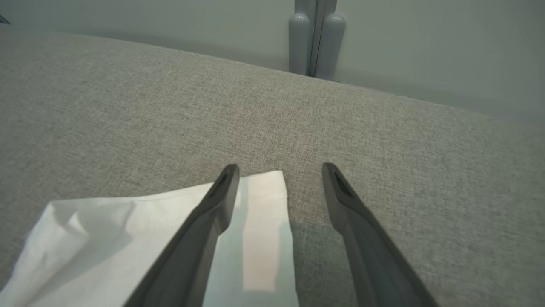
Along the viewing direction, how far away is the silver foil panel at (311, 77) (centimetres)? Not found
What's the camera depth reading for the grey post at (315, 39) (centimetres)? Around 35.3 cm
